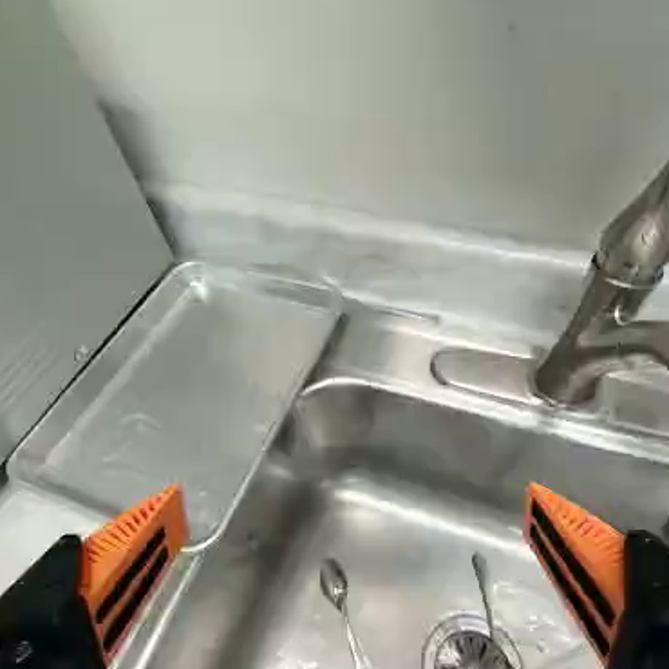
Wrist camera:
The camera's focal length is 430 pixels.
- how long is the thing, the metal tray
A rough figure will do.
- 318 millimeters
